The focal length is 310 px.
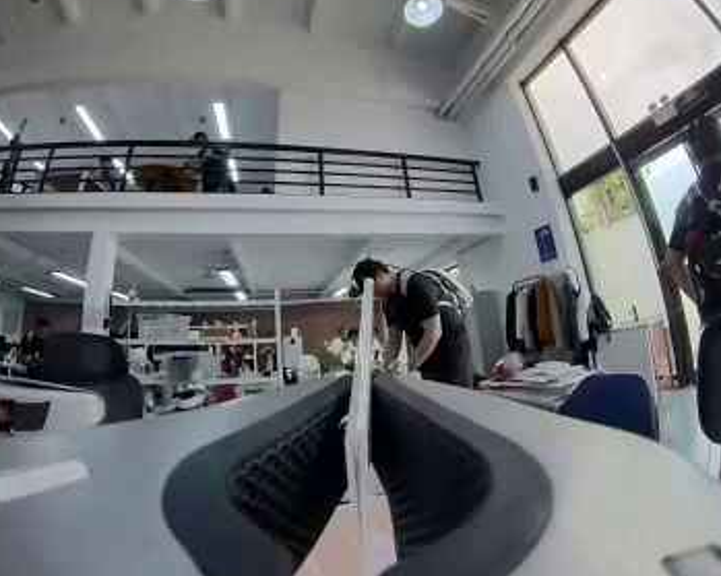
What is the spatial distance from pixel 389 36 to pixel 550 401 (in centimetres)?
569.5

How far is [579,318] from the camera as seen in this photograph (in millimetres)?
2872

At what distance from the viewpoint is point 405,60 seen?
4.663m

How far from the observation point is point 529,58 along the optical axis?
3275mm

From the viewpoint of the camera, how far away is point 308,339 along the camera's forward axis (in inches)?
323.78

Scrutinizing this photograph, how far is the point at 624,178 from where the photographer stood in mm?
2649

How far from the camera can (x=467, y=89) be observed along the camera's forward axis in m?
4.187

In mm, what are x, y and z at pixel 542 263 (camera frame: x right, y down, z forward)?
(2377, -255, 3722)

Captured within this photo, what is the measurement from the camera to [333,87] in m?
4.315

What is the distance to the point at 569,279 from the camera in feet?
10.240

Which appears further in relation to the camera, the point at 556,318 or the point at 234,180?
the point at 234,180

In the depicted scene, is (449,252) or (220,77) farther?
(449,252)

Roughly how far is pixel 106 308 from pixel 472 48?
6529 mm

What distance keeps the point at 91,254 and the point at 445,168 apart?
16.448 ft

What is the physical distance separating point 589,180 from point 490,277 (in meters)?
2.122

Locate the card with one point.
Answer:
(358,387)

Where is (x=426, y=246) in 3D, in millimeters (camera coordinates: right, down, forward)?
(1197, -728, 5516)

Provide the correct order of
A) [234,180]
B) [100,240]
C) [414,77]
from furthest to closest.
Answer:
[414,77] → [234,180] → [100,240]
